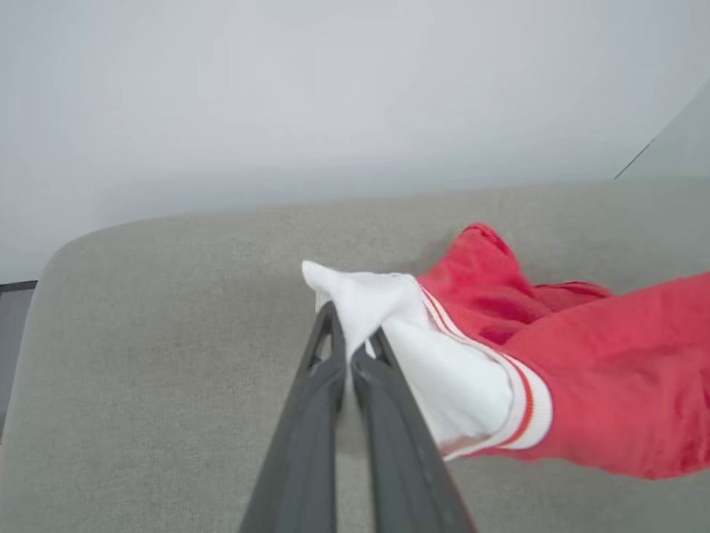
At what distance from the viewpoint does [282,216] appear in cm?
49.3

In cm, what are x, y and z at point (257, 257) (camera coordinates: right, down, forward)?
(-12.1, -1.1, 45.3)

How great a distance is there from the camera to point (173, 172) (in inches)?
21.97

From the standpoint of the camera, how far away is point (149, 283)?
429 mm

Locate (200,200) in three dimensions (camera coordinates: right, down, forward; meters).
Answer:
(-0.262, -0.110, 0.611)

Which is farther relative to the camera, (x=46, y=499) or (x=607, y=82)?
(x=607, y=82)

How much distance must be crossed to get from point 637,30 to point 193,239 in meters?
0.60

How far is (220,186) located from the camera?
1.926 feet

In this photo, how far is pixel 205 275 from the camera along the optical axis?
1.431ft

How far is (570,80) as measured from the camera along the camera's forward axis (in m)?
0.46

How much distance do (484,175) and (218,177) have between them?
0.43 meters

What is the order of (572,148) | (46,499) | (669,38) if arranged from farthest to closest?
1. (572,148)
2. (669,38)
3. (46,499)

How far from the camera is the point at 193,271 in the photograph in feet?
1.44

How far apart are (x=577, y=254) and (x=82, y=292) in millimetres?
638

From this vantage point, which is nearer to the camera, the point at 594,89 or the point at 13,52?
the point at 13,52

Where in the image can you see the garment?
(654, 370)

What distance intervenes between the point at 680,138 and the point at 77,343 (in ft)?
2.90

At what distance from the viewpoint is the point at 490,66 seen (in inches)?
17.39
